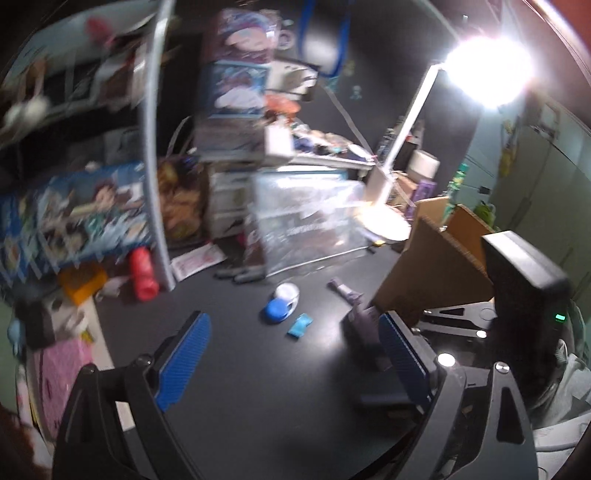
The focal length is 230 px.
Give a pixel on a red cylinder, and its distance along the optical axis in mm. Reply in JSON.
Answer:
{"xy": [142, 273], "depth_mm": 258}

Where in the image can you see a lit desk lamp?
(484, 66)

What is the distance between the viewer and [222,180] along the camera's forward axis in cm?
31.9

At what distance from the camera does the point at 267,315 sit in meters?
0.29

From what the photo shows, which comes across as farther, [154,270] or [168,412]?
[154,270]

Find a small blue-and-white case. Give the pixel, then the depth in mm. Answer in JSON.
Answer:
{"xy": [281, 304], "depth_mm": 300}

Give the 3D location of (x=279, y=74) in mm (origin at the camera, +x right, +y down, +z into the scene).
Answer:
(-35, -393, 395)

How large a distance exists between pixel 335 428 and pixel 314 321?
0.15m

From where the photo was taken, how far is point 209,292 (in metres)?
0.30

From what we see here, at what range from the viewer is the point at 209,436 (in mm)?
163

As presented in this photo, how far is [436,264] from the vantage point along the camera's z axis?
236 mm

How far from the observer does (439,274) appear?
23.7cm

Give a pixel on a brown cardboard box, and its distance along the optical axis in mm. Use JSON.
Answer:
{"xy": [436, 266], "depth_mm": 238}

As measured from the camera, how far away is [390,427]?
0.20 metres

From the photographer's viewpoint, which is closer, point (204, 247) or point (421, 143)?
point (204, 247)

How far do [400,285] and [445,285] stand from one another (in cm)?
8.0

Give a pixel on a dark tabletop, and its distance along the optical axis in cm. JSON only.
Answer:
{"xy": [229, 369], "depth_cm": 22.9}

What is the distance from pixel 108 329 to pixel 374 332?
1.182ft

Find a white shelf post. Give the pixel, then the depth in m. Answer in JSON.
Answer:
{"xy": [151, 166], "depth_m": 0.174}

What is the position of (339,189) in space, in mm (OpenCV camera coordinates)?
(80, -107, 391)

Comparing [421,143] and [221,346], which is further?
[421,143]

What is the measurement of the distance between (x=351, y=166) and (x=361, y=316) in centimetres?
27.9

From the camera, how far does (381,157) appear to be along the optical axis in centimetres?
57.5
